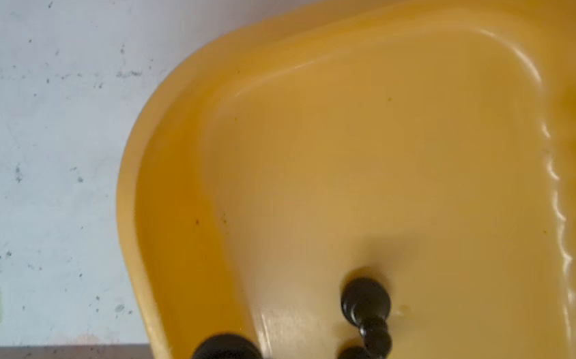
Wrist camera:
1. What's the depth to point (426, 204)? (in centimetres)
Around 19.5cm.
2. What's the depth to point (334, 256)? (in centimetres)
Around 19.9cm.
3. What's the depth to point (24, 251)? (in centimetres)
Around 19.5cm.
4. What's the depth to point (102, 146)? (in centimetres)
Around 18.4cm.
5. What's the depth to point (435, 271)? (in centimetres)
Around 20.4cm.
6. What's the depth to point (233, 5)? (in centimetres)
Around 17.2cm.
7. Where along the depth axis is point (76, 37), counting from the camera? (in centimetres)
About 17.1cm from the camera.
